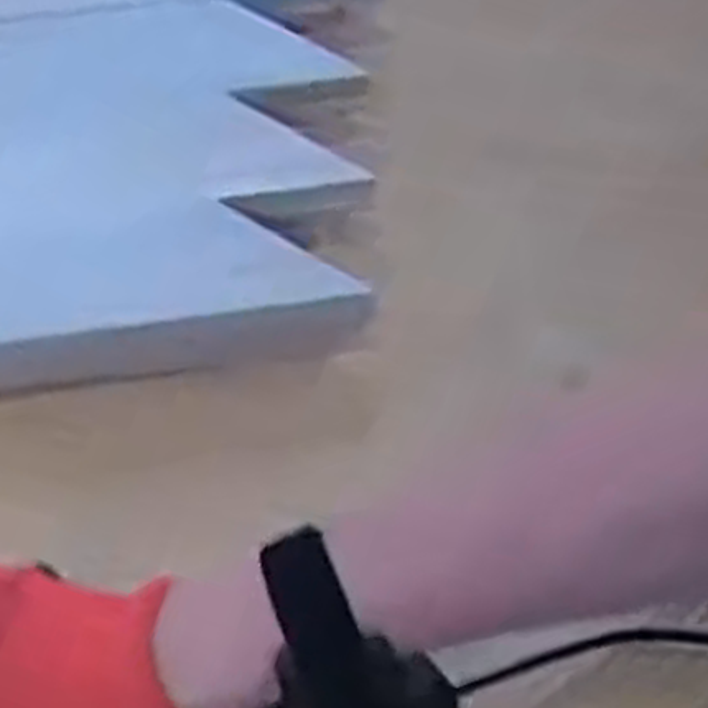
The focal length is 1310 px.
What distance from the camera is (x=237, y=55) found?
631 millimetres

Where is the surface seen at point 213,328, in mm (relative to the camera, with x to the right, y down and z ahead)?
(-60, -11, 560)

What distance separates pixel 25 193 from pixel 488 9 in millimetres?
283

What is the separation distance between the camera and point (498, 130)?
26.68 inches

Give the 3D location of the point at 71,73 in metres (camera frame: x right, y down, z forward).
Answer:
(-0.130, -0.127, 0.614)

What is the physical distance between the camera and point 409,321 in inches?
24.67

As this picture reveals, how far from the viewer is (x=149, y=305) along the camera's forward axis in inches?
21.70

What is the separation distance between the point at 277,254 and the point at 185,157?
0.071 metres

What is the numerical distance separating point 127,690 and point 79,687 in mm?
15

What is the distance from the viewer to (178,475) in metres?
0.555

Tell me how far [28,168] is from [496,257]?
216 millimetres

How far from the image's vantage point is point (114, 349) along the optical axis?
1.834 ft

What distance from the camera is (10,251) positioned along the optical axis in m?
0.560

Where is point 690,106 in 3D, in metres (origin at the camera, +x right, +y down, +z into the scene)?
(0.170, -0.123, 0.712)

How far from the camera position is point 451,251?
2.051ft

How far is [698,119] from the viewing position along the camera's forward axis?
2.324 feet

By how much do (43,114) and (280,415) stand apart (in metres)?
0.177
